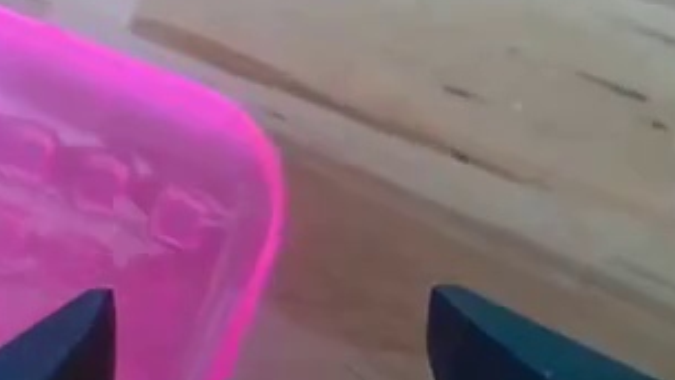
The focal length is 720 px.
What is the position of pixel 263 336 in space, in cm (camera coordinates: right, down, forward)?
(-1.6, 3.1, 15.1)

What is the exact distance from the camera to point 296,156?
0.158m

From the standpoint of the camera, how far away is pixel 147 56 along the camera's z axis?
161 mm

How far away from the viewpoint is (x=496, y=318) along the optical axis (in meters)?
0.098

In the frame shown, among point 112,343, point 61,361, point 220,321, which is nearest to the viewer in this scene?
point 61,361

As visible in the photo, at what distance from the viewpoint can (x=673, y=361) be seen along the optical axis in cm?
15.3

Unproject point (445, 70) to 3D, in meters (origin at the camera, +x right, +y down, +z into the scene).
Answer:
(0.022, -0.026, 0.162)

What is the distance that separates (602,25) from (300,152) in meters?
0.069

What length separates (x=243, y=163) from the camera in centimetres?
15.4

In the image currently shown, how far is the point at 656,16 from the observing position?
0.165m

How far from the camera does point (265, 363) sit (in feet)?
0.492

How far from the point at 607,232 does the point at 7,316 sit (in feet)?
0.414

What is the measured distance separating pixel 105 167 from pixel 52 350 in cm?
8.1

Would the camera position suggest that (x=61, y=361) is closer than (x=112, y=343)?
Yes

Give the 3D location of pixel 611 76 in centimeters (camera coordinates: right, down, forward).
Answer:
(5.6, -2.4, 16.2)

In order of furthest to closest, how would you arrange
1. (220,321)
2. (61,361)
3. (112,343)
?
(220,321) > (112,343) > (61,361)

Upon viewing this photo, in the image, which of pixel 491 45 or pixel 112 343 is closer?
pixel 112 343

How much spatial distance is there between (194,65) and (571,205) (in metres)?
0.085

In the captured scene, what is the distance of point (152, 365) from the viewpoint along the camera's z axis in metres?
0.145

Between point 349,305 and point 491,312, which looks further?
point 349,305

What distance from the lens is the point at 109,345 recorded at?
94mm

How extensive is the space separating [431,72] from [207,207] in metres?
0.057

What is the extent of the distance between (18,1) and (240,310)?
91 mm
